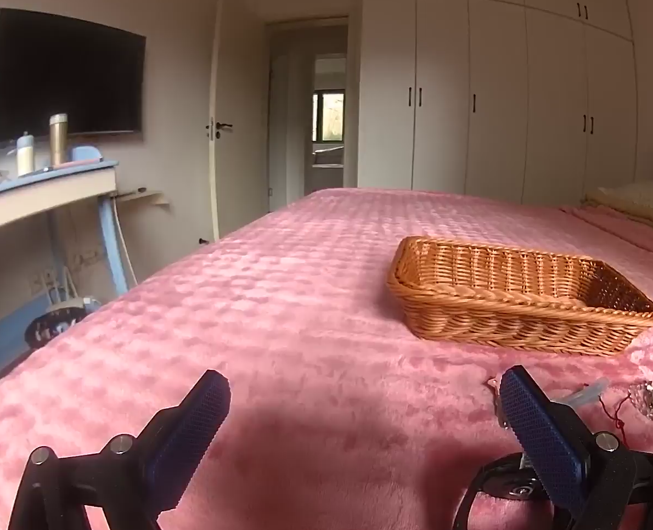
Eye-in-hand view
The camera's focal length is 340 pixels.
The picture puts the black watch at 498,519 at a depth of 12.1 cm.
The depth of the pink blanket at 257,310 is 36.2 cm.
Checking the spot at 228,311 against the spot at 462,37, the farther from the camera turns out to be the spot at 462,37.
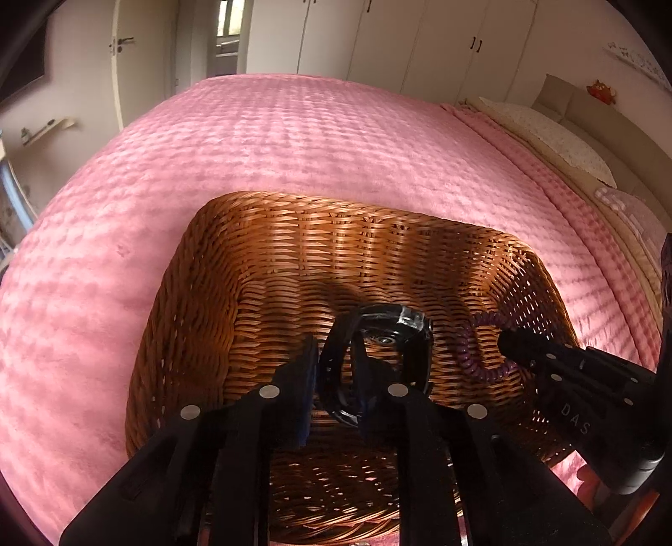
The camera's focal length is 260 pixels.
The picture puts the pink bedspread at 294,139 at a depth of 36.2 cm.
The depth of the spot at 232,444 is 5.3 cm.
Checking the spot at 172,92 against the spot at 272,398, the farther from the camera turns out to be the spot at 172,92.
